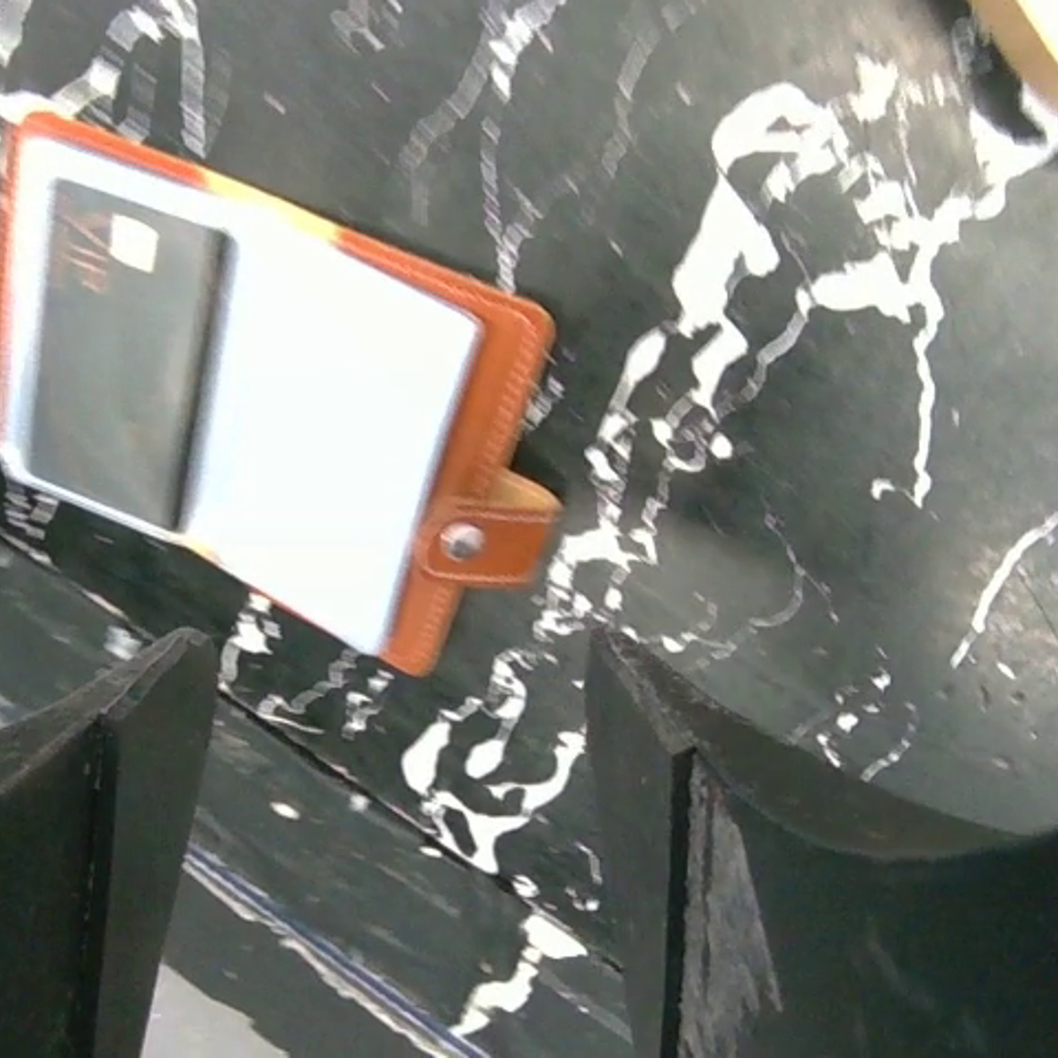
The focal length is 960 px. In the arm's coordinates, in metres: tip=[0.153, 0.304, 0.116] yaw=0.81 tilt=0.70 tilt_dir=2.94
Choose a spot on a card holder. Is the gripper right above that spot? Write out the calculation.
Card holder: at (486, 519)
Spot straight below the gripper: (559, 511)
Offset right in the picture ~ -0.013 m
Offset up in the picture ~ 0.000 m
Picture right, in the arm's axes = (cos(yaw), sin(yaw)) = (cos(0.81), sin(0.81)) = (0.689, 0.724)
Picture up, in the arm's axes = (-sin(yaw), cos(yaw)) = (-0.724, 0.689)
Move = offset right * picture right + offset up * picture up = -0.013 * (0.689, 0.724) + 0.000 * (-0.724, 0.689) = (-0.009, -0.009) m
New position = tip + move = (0.153, 0.304) + (-0.009, -0.009) = (0.144, 0.295) m
Distance to move = sqrt((-0.009)**2 + (-0.009)**2) = 0.013 m
Lined up (within 0.02 m)? 0.013 < 0.02, so yes
